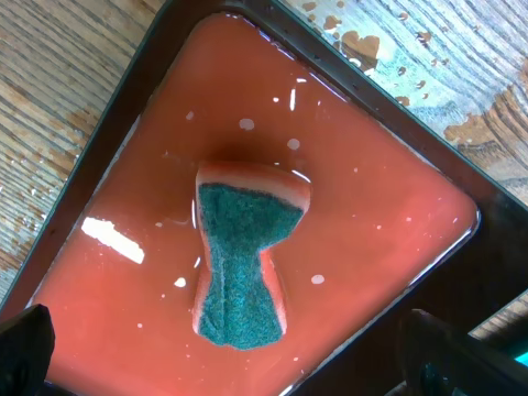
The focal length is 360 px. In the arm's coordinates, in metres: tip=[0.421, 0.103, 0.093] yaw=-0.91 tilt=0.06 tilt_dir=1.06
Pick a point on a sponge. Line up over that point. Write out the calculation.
Sponge: at (253, 198)
Where the gripper would land: (228, 216)
Offset right in the picture: about 0.010 m
Offset up in the picture: about 0.008 m
Picture right, in the arm's axes = (cos(yaw), sin(yaw)) = (cos(-0.91), sin(-0.91)) = (0.614, -0.790)
Picture up, in the arm's axes = (-sin(yaw), cos(yaw)) = (0.790, 0.614)
Move = offset right * picture right + offset up * picture up = 0.010 * (0.614, -0.790) + 0.008 * (0.790, 0.614) = (0.012, -0.003) m
Target = tip + move = (0.421, 0.103) + (0.012, -0.003) = (0.433, 0.100) m
Distance to move = sqrt(0.012^2 + (-0.003)^2) = 0.012 m
Lined up before the move (within 0.02 m)? 0.012 < 0.02, so yes
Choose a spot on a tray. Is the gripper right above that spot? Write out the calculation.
Tray: at (493, 268)
Where the gripper would land: (228, 216)
Offset right in the picture: about 0.126 m
Offset up in the picture: about -0.026 m
Picture right, in the arm's axes = (cos(yaw), sin(yaw)) = (cos(-0.91), sin(-0.91)) = (0.614, -0.790)
Picture up, in the arm's axes = (-sin(yaw), cos(yaw)) = (0.790, 0.614)
Move = offset right * picture right + offset up * picture up = 0.126 * (0.614, -0.790) + (-0.026) * (0.790, 0.614) = (0.057, -0.116) m
Target = tip + move = (0.421, 0.103) + (0.057, -0.116) = (0.478, -0.013) m
Distance to move = sqrt(0.057^2 + (-0.116)^2) = 0.129 m
Lined up (within 0.02 m)? 0.129 >= 0.02, so no
